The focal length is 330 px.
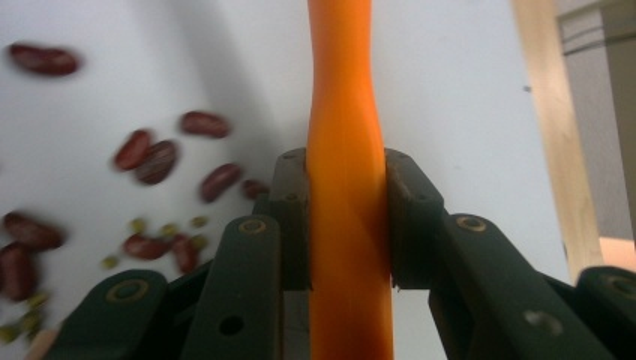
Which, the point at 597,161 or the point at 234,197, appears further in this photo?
the point at 597,161

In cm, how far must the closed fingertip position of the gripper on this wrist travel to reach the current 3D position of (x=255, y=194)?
3.5

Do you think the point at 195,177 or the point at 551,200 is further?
the point at 551,200

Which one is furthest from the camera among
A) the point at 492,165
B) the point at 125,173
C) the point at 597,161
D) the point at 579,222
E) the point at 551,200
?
the point at 597,161

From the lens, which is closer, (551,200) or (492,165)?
(492,165)

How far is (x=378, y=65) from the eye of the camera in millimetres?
157

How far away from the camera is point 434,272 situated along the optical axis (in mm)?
70

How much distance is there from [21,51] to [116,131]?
0.03 m

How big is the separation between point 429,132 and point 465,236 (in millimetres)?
124

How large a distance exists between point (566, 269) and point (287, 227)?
284mm

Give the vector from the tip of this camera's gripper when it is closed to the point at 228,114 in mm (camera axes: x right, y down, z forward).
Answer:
(-42, -31, 9)

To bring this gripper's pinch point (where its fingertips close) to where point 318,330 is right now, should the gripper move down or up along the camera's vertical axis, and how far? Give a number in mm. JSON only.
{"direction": "down", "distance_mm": 30}

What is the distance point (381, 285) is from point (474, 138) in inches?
5.97

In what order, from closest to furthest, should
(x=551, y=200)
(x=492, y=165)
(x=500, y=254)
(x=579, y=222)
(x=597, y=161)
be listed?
(x=500, y=254)
(x=492, y=165)
(x=551, y=200)
(x=579, y=222)
(x=597, y=161)

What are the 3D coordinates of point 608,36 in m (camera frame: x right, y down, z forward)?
(0.935, -0.460, 1.044)

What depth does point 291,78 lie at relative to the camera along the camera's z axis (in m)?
0.13

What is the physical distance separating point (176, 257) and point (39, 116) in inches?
2.30

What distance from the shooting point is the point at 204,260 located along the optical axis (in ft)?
0.39

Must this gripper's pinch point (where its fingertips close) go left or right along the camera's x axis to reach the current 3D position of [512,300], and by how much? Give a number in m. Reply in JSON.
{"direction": "right", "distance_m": 0.019}

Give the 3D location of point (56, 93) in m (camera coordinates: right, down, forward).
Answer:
(-0.078, -0.026, 0.096)

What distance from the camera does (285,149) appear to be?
133 millimetres

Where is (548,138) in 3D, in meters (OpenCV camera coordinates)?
(0.189, -0.034, 0.265)

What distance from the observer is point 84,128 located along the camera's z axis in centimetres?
10.0

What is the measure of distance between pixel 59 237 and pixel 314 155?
0.08 m

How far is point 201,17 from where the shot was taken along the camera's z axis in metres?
0.12

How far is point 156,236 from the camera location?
110 millimetres

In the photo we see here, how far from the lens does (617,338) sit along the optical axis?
0.05m
